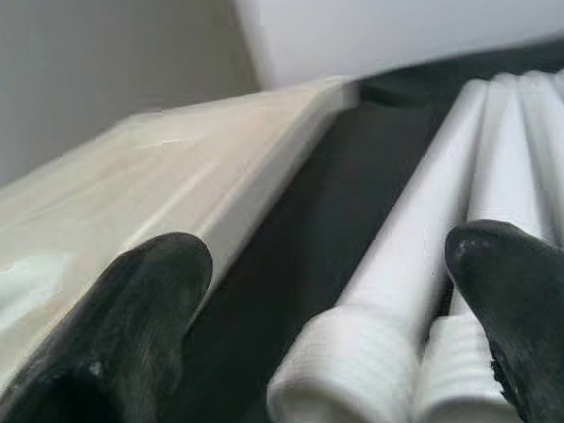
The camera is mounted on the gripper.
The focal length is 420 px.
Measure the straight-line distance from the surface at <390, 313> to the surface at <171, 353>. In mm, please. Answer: 81 millimetres.
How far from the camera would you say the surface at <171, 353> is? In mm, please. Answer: 77 millimetres.
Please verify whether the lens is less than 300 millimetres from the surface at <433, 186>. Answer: Yes.
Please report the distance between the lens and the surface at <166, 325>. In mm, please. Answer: 74 millimetres.
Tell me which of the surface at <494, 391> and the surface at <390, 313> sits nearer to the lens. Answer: The surface at <494, 391>.
